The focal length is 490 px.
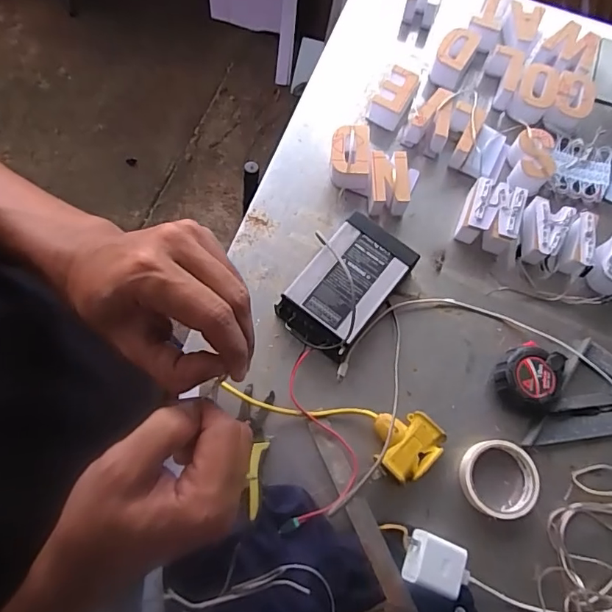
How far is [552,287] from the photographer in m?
0.707

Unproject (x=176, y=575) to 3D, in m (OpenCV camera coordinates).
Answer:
(-0.143, 0.299, 0.539)

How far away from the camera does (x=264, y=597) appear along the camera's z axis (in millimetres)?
535

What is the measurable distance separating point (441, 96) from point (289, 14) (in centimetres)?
133.7

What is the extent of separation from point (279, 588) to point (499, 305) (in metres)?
0.467

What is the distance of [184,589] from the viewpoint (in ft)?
1.757

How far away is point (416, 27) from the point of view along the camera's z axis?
2.857ft

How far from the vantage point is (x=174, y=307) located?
0.244 m

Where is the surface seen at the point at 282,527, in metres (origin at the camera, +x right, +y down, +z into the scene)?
(-0.028, 0.260, 0.570)

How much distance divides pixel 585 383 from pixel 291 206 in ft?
1.559

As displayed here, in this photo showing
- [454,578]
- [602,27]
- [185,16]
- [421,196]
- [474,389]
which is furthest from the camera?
[185,16]

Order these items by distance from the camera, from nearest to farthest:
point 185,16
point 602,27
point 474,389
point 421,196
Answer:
point 474,389 < point 421,196 < point 602,27 < point 185,16

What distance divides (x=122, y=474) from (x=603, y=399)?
64.2 centimetres

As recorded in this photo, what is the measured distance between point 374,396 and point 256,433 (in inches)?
6.21

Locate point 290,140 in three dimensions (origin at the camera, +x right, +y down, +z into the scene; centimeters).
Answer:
(-2.5, -26.2, 77.1)

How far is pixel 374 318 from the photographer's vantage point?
672mm

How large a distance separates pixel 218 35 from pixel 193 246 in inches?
77.09

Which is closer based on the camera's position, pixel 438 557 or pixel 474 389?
pixel 438 557

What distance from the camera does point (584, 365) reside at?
0.654 m

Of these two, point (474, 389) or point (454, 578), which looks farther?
point (474, 389)

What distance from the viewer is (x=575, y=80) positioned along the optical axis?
77.8cm

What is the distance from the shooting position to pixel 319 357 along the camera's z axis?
2.119 feet

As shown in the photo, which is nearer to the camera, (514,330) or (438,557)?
(438,557)
